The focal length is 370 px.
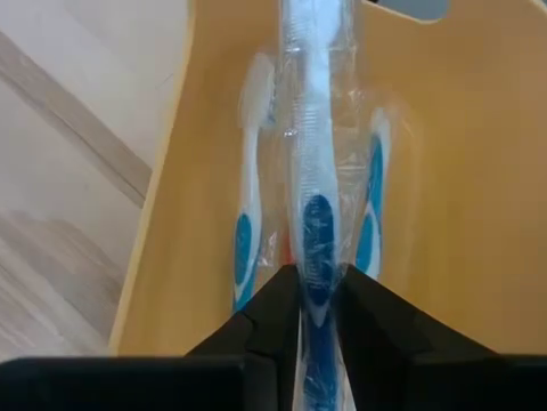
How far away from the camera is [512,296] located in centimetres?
13.0

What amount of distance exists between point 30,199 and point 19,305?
4.5cm

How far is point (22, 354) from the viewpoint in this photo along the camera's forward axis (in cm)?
15.5

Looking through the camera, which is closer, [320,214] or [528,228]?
[320,214]

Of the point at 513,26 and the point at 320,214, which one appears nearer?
the point at 320,214

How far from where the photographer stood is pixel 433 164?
166 mm

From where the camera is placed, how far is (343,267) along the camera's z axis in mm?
99

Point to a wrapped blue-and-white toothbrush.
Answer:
(309,136)

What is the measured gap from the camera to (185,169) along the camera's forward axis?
157mm

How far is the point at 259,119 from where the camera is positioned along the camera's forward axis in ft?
0.480

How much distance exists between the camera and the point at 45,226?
0.164m

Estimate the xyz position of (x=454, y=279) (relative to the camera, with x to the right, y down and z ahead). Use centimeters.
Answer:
(7.6, 3.1, 15.2)

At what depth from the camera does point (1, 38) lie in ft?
0.565

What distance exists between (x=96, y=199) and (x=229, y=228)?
0.062 meters

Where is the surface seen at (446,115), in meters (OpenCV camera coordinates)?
(0.077, -0.040, 0.161)

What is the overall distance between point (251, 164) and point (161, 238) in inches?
1.96

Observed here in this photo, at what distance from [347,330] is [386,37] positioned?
0.122m
